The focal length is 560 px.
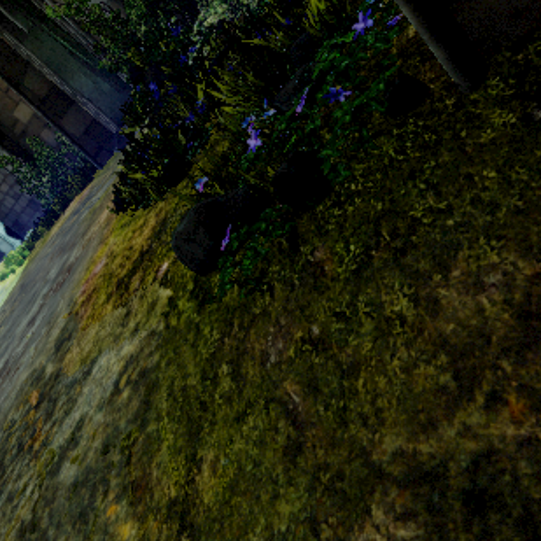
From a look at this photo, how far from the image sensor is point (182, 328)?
8.46 feet

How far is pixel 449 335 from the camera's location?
1.58 metres

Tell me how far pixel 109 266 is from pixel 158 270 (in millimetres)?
1476

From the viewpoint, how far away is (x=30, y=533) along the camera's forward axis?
2699 mm

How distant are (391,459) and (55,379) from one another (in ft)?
10.2

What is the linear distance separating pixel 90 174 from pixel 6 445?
9338 mm

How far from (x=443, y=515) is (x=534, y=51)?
1.40 m

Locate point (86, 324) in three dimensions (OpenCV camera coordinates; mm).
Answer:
(-1418, 408, 4157)

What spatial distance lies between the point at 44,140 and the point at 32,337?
10.3m

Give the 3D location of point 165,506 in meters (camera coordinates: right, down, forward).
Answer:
(-0.39, 0.85, 2.03)

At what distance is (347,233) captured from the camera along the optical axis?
6.70 feet

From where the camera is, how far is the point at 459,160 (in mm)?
1830

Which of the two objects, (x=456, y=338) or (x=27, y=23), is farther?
(x=27, y=23)

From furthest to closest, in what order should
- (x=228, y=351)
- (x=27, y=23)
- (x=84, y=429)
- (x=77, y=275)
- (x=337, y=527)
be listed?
(x=27, y=23) > (x=77, y=275) > (x=84, y=429) > (x=228, y=351) > (x=337, y=527)

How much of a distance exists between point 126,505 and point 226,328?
0.80m

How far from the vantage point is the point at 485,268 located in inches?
62.8

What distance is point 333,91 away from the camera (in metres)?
2.39

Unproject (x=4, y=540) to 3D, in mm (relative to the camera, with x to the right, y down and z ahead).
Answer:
(-1437, 1441, 2917)

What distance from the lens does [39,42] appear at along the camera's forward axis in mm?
10368

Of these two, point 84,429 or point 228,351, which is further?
point 84,429

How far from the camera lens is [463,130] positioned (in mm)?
1878

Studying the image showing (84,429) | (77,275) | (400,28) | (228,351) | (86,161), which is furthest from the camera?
(86,161)

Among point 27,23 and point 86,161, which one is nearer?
point 27,23
